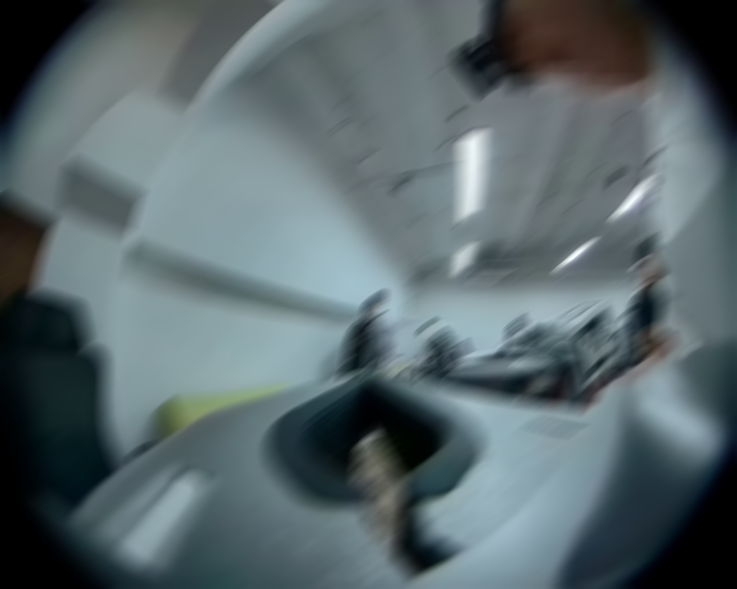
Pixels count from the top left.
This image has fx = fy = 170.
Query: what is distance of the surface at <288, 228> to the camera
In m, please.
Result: Roughly 1.25 meters from the viewpoint.
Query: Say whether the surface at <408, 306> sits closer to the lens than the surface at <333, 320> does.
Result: no
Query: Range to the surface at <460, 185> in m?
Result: Maybe 2.10 meters.
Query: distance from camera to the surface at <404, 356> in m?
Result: 4.50 meters or so.
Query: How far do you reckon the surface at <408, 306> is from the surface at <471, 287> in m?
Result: approx 1.99 meters
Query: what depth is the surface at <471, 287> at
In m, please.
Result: About 4.62 meters.
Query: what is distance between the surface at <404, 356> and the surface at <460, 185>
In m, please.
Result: That's roughly 4.08 meters.
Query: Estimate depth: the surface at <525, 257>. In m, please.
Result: Depth: 3.55 meters.
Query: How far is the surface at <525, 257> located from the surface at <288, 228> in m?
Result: It's about 5.27 meters.
